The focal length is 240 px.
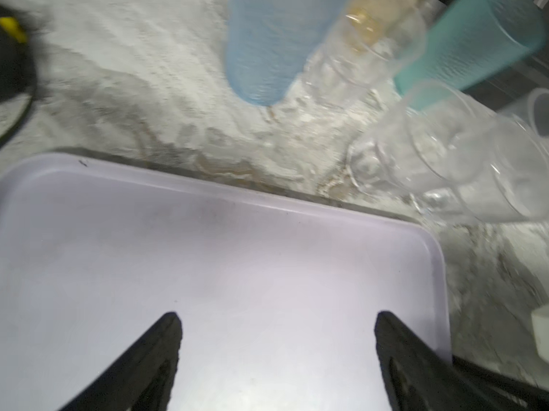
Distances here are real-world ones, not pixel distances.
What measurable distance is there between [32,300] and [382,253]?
0.918 feet

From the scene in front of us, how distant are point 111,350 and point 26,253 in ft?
0.272

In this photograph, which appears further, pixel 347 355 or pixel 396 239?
pixel 396 239

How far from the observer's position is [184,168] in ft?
0.684

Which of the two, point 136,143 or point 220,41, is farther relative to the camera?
point 220,41

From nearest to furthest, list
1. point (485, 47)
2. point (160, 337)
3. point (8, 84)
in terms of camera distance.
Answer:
1. point (160, 337)
2. point (8, 84)
3. point (485, 47)

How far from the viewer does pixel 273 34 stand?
15.4cm

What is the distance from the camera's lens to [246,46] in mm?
173

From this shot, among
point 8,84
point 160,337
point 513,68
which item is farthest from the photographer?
point 513,68

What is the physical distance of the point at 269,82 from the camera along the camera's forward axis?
200 mm

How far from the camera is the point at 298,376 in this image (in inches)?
8.09

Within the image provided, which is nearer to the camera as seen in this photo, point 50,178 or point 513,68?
point 50,178

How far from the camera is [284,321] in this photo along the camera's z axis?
209 mm

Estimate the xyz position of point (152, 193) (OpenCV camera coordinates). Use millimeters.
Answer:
(-96, -10, 195)

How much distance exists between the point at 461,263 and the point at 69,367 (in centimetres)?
36.6

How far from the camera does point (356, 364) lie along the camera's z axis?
0.221m

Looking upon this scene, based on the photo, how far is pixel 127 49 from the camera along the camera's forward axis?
210mm

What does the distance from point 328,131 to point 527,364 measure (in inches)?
13.04

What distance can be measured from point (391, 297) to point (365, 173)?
0.118 m

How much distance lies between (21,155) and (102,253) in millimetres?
86

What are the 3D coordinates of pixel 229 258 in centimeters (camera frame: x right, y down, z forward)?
(-3.7, 4.0, 20.5)

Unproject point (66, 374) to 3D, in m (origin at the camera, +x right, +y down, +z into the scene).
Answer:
(-0.132, 0.100, 0.166)

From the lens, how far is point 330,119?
26.3 centimetres
